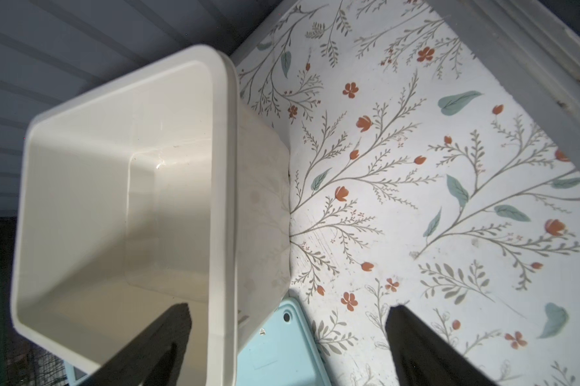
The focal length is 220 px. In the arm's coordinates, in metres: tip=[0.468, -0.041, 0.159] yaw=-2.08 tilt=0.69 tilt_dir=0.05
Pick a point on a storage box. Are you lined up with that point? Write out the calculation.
Storage box: pixel (223, 169)
Spot straight below the gripper: (349, 257)
Offset right in the picture ≈ -0.048 m
Offset up in the picture ≈ 0.066 m
Picture right, in the arm's axes = (cos(yaw), sin(yaw)) = (cos(-2.08), sin(-2.08)) = (-0.487, -0.873)
Picture up, in the arm's axes = (-sin(yaw), cos(yaw)) = (0.873, -0.487)
Move = offset right × picture right + offset up × picture up = -0.048 × (-0.487, -0.873) + 0.066 × (0.873, -0.487) = (0.081, 0.010) m
New position = tip + move = (0.468, -0.041) + (0.081, 0.010) = (0.549, -0.031) m
Length of the move = √(0.081² + 0.010²) = 0.082 m
Lined up (within 0.02 m)? 0.082 ≥ 0.02, so no
